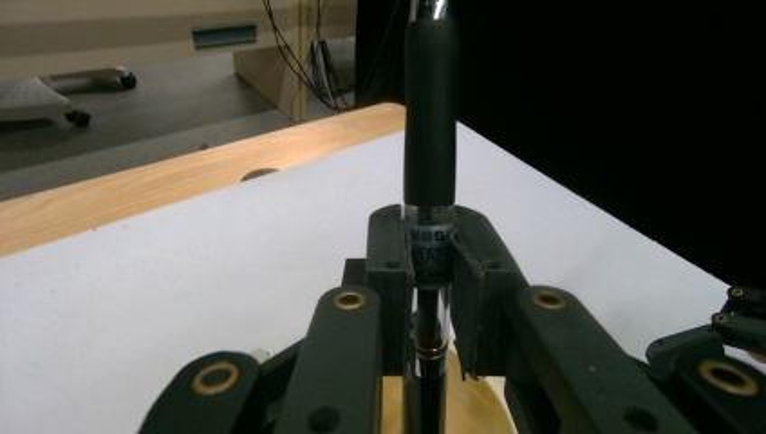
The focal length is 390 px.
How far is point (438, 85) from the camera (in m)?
0.08
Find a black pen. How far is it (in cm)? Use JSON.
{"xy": [432, 49], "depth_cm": 8.1}
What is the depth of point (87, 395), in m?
0.21
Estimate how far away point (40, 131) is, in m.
1.39
